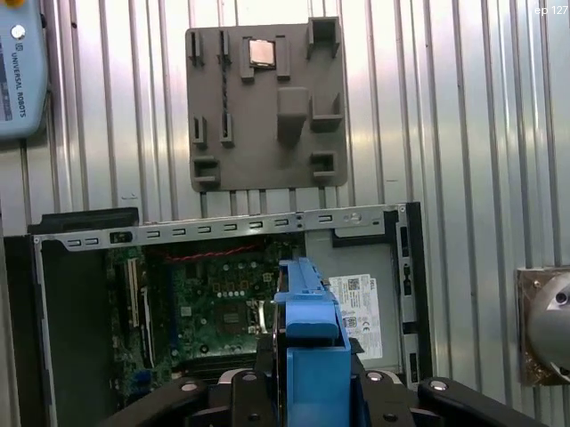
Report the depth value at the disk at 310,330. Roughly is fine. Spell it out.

one hundred twenty-two millimetres

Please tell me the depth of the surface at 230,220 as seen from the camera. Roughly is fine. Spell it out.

three hundred two millimetres

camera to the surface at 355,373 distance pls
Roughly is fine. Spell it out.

one hundred twenty-one millimetres

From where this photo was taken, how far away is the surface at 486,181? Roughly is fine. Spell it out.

four hundred eighty millimetres

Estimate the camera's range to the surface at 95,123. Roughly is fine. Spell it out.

four hundred seventy-five millimetres

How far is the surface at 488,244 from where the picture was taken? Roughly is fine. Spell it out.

four hundred eighty-one millimetres

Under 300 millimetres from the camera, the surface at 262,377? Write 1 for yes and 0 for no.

1

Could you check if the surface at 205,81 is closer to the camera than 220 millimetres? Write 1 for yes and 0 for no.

0

